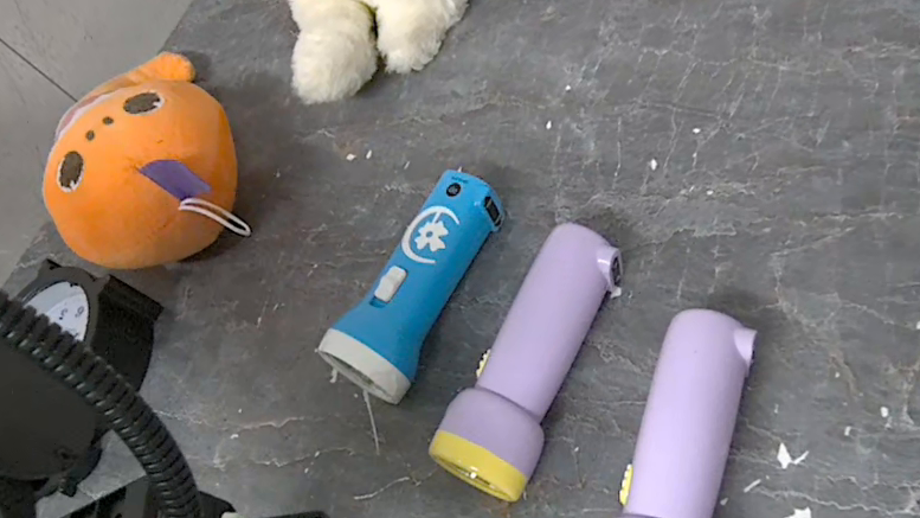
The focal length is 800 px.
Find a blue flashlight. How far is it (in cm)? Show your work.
Pixel: (373, 345)
Edges: (354, 382), (471, 176)
Size in the image = √((471 − 354)² + (382 − 176)²) = 237 px
Physical size ≈ 11.6 cm
Depth = focal length × physical size / size in the image = 800 × 11.6 / 237 = 39.2 cm
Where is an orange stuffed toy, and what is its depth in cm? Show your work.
Pixel: (143, 142)
Edges: (46, 206), (230, 133)
Size in the image = √((230 − 46)² + (206 − 133)²) = 198 px
Physical size ≈ 11.0 cm
Depth = focal length × physical size / size in the image = 800 × 11.0 / 198 = 44.4 cm
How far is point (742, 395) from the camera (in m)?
0.327
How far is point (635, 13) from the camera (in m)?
0.450
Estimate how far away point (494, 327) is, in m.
0.409
